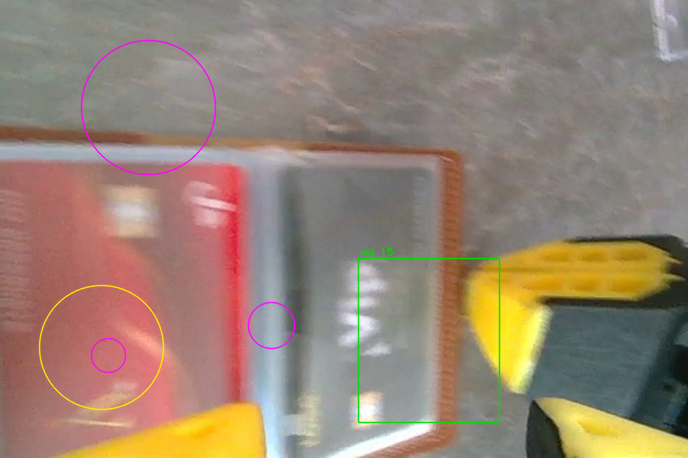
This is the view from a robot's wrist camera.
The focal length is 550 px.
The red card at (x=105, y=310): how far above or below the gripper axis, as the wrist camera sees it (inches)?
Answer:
up 0.2 inches
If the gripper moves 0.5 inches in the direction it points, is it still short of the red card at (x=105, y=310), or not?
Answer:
yes
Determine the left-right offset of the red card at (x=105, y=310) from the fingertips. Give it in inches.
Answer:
left 2.4 inches
